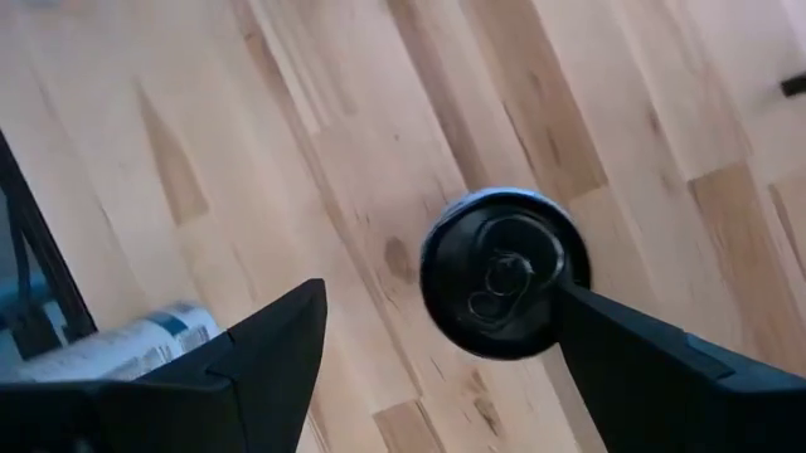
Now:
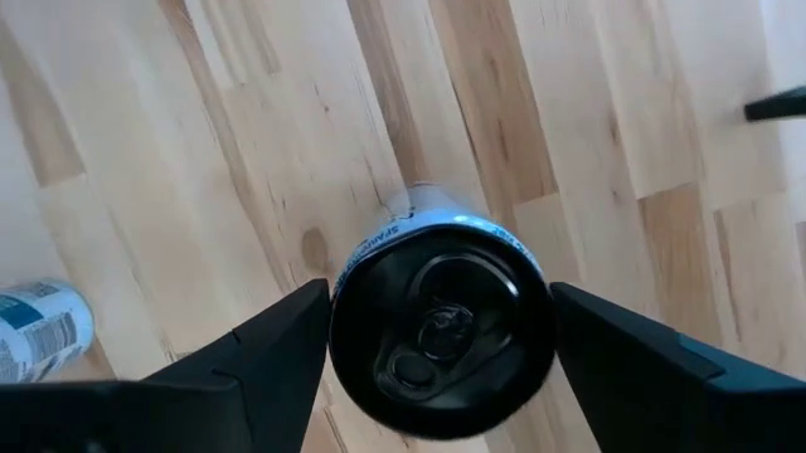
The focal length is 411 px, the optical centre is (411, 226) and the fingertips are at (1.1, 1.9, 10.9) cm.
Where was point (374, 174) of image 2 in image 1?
[443, 188]
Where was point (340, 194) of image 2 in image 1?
[415, 206]
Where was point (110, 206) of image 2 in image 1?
[231, 238]
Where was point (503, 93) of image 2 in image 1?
[547, 104]
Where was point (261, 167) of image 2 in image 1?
[347, 192]
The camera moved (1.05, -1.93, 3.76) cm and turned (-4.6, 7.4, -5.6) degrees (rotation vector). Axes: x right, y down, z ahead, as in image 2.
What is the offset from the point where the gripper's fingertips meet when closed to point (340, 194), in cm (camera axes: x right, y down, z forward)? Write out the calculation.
Match in image 1: (415, 206)
Lens distortion: small
With the camera's turn undone = (415, 206) rotated by (4.6, -7.4, 5.6) degrees = (365, 170)
Disparity in x = 365 − 340 = 25 px
Pixels from centre = 365 − 411 = -46 px
Depth = (focal length × move right − pixels from centre × move ahead) / disparity = (411 × 1.05 − (-46) × 3.76) / 25 = (431.55 − (-172.96)) / 25 = 604.51 / 25 = 24.2 cm
Right of the camera = (x − centre x) × depth / focal length = (340 − 411) × 24.2 / 411 = -4.2 cm
Down from the camera = (y − centre y) × depth / focal length = (194 − 226) × 24.2 / 411 = -1.9 cm
Offset = (right, down, depth) − fingertips = (-4.2, -1.9, 24.2) − (1.1, 1.9, 10.9) = (-5.3, -3.8, 13.3) cm
Would the fingertips close on that exact spot? no
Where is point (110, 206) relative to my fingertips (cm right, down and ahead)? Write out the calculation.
Match in image 1: (231, 238)
Lens distortion: small
With the camera's turn undone = (231, 238) rotated by (4.6, -7.4, 5.6) degrees = (164, 183)
Disparity in x = 164 − 110 = 54 px
Pixels from centre = 164 − 411 = -247 px
Depth = (focal length × move right − pixels from centre × move ahead) / disparity = (411 × 1.05 − (-247) × 3.76) / 54 = (431.55 − (-928.72)) / 54 = 1360.27 / 54 = 25.2 cm
Right of the camera ≈ -18.8 cm
Down from the camera ≈ -1.2 cm
Offset = (right, down, depth) − fingertips = (-18.8, -1.2, 25.2) − (1.1, 1.9, 10.9) = (-19.9, -3.1, 14.3) cm
Would the fingertips close on that exact spot? no
